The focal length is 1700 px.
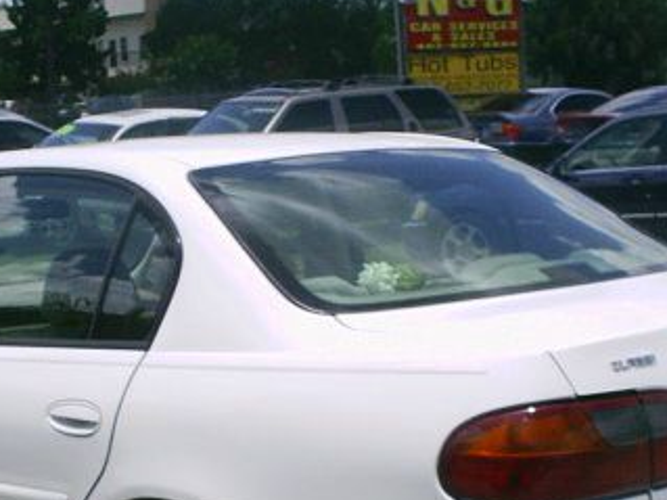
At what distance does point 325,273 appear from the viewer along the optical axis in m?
4.04

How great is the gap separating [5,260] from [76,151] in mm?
361

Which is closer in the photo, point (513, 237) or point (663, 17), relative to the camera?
point (513, 237)

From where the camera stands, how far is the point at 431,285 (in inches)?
161

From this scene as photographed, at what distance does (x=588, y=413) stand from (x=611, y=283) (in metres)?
0.89

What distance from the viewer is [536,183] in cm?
492

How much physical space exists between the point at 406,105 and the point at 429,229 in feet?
55.1

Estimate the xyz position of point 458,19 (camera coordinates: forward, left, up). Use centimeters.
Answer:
(3036, -222, 407)

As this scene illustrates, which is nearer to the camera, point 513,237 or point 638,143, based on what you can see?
point 513,237

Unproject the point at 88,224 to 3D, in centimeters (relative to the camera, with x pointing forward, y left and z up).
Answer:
(449, 65, 7)

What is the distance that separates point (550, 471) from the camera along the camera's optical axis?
132 inches

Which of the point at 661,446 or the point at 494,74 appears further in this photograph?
the point at 494,74

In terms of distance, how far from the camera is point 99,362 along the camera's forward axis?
4169 millimetres

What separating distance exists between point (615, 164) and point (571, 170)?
20.0 inches

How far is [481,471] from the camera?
133 inches

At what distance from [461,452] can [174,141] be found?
1857 millimetres

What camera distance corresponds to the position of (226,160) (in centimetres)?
448

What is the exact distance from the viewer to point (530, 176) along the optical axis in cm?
495

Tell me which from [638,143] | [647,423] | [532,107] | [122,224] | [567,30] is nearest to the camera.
[647,423]

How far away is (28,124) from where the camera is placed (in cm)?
2292

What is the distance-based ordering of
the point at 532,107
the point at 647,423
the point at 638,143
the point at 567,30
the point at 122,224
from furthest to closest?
1. the point at 567,30
2. the point at 532,107
3. the point at 638,143
4. the point at 122,224
5. the point at 647,423

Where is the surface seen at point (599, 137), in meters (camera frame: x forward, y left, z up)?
(15.24, -2.36, 1.00)

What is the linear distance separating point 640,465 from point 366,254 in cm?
99
